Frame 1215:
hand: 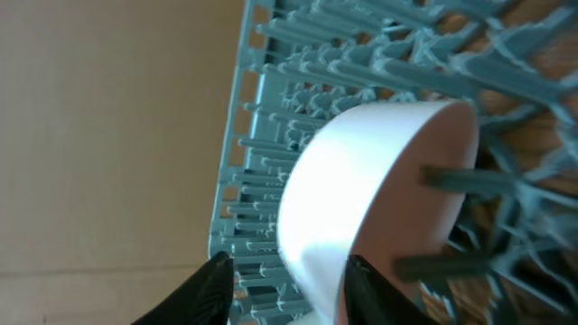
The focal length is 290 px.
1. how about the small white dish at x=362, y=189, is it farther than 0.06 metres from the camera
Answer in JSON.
{"value": true}
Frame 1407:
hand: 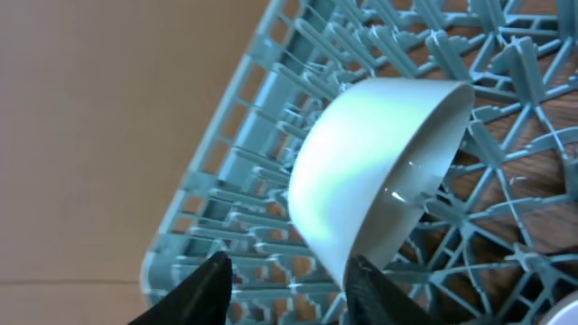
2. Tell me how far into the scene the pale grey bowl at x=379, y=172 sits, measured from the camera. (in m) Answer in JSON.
{"value_m": 0.109}
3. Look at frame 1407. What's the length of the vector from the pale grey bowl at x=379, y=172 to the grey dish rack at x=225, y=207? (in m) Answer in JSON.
{"value_m": 0.331}
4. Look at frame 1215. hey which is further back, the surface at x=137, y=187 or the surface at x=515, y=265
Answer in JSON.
{"value": "surface at x=137, y=187"}
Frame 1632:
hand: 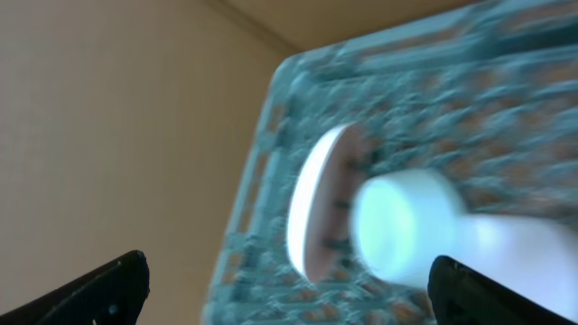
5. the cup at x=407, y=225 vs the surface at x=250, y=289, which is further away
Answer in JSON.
{"value": "surface at x=250, y=289"}
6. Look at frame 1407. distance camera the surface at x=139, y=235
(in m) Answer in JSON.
{"value_m": 0.457}
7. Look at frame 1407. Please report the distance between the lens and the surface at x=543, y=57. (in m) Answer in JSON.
{"value_m": 0.223}
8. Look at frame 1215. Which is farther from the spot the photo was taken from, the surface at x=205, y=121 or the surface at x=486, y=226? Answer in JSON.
{"value": "surface at x=205, y=121"}
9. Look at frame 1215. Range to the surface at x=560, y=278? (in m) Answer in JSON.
{"value_m": 0.149}
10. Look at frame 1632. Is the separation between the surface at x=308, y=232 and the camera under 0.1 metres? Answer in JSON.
{"value": false}
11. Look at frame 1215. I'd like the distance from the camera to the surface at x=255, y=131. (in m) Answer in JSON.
{"value_m": 0.478}
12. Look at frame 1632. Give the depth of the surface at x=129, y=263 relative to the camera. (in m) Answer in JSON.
{"value_m": 0.085}
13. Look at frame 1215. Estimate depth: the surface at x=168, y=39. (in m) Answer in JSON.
{"value_m": 0.486}
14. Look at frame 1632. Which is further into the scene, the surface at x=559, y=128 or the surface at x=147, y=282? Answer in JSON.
{"value": "surface at x=559, y=128"}
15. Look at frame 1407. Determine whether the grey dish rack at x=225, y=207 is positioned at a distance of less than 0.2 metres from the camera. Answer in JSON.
{"value": false}
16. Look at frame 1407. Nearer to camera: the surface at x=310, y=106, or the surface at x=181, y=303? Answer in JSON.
{"value": "surface at x=181, y=303"}
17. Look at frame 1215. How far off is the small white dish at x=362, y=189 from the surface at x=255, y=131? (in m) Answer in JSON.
{"value_m": 0.383}
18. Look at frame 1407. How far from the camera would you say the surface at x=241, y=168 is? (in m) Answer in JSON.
{"value_m": 0.402}
